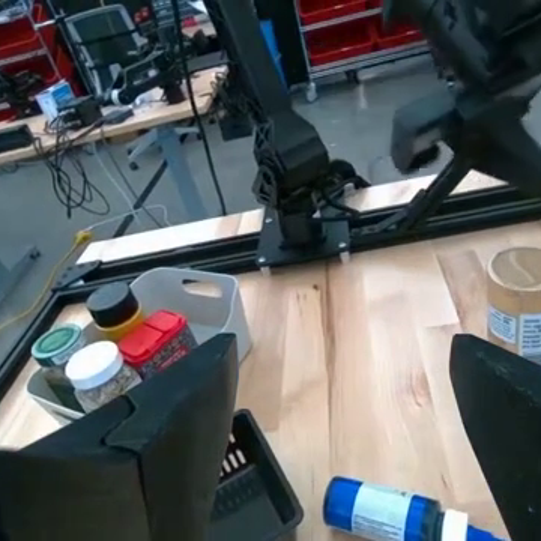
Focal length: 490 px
Sweeping sideways from the photo's centre, which direction gets you to the edge without ever passing the tan can seen at (528, 305), left or right?
=> left
If the goal is to get the tan can seen at (528, 305) nearer the photo's vertical midline, should I tap its left or right side?
=> right
